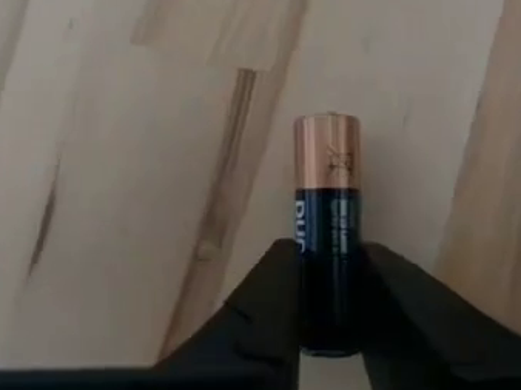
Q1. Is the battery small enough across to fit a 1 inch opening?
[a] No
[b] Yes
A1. b

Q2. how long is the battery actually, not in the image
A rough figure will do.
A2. 2 inches.

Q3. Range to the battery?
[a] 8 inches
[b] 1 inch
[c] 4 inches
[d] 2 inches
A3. c

